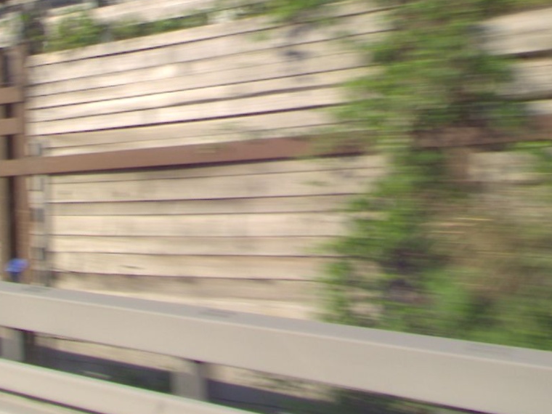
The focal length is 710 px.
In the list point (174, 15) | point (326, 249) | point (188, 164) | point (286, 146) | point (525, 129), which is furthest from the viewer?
point (174, 15)

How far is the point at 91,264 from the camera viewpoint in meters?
4.37

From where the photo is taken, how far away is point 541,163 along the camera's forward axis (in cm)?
302

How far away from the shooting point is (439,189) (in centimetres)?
321

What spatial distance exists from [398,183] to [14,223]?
107 inches

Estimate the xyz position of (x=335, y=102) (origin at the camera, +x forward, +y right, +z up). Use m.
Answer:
(3.49, 0.29, 0.50)

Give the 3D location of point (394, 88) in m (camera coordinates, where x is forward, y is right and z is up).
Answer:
(3.23, 0.54, 0.52)

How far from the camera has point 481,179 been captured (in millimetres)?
3105

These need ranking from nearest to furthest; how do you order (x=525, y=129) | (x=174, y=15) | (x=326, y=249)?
(x=525, y=129) → (x=326, y=249) → (x=174, y=15)

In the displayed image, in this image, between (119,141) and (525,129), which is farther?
(119,141)

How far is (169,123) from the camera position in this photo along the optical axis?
400cm

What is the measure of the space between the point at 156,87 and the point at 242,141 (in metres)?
0.66

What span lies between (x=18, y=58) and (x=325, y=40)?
2332 millimetres

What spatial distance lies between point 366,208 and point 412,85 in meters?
0.58

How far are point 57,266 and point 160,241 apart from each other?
0.87 meters

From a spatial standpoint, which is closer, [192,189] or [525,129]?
[525,129]

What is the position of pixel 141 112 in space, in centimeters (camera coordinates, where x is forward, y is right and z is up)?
(410, -78, 53)

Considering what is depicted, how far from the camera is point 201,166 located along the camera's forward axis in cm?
393

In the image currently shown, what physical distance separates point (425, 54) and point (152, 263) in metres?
1.94

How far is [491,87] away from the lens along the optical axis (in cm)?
307

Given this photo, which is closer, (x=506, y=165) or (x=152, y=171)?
(x=506, y=165)

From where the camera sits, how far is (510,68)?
3011 millimetres

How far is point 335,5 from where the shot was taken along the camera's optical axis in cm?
357
